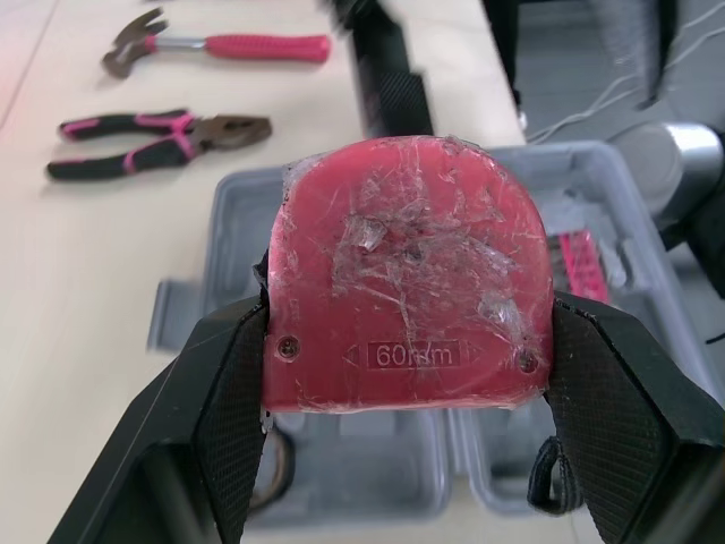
(1) Along the viewing direction, how far away is the spot at pixel <621, 245>? A rough figure will do. Tell me briefly.
Solution: 25 cm from the camera.
(2) Roughly how far is the tape measure seen at <409, 273> from the spot at pixel <621, 245> in the actual scene? A rough figure will do. Tell me briefly.
Solution: 21 cm or so.
(3) Let me know the depth of the spot at pixel <665, 198>. A rough figure will do. Tell me briefly.
Solution: Approximately 37 cm.
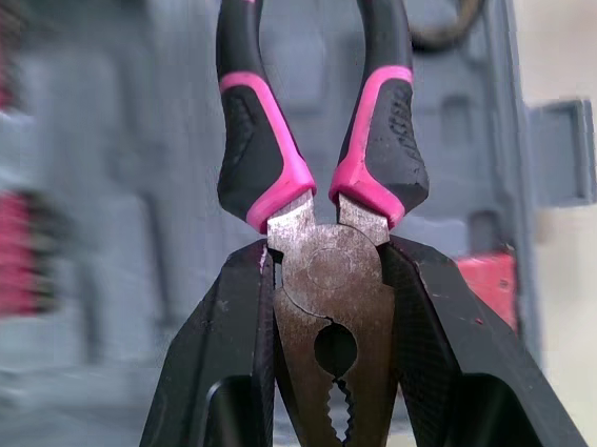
(4) Along the viewing direction, how far away is the pink-and-black pliers seen at <386, 148>? A rough figure will do. Tell me briefly.
Solution: 9 cm from the camera.
(5) Roughly how far is the spot at pixel <33, 341> from the pink-and-black pliers seen at <386, 148> in the actual scene? A rough figure will do. Tell me briefly.
Solution: 15 cm or so.
(6) Let me know the depth of the spot at pixel <176, 149>. A rough figure will do. Tell me briefly.
Solution: Approximately 15 cm.
